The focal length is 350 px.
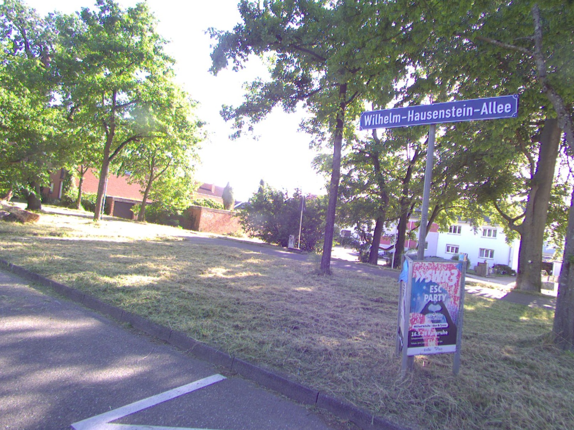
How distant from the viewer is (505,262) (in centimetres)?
4341

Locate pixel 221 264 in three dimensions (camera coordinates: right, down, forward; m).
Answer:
(-1.81, 1.34, 9.87)

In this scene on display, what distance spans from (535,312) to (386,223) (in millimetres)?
16518

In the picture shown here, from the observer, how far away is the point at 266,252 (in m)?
16.8

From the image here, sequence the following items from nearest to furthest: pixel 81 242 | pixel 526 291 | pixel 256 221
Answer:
pixel 81 242, pixel 526 291, pixel 256 221

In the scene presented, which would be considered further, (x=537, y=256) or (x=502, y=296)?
(x=537, y=256)

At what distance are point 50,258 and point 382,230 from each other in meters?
18.2

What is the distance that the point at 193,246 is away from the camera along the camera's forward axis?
573 inches

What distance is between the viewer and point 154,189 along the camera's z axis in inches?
1229

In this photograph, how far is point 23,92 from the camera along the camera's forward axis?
19236 mm

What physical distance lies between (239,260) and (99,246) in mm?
4116

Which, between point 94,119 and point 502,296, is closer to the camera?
point 502,296

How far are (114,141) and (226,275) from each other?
14141mm

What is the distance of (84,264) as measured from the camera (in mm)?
7428

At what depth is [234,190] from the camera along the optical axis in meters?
42.0

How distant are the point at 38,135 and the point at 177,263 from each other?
49.7 feet

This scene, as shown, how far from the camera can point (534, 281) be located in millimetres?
13580

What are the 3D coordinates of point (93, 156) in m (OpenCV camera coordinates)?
(-11.10, -3.21, 20.83)

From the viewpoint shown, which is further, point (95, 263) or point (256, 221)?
point (256, 221)

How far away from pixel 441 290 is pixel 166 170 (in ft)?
90.8

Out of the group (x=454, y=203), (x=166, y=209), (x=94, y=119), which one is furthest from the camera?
(x=166, y=209)

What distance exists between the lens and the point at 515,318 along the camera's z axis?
7451mm

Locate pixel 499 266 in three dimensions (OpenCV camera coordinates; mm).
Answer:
(25461, 5946, 41509)
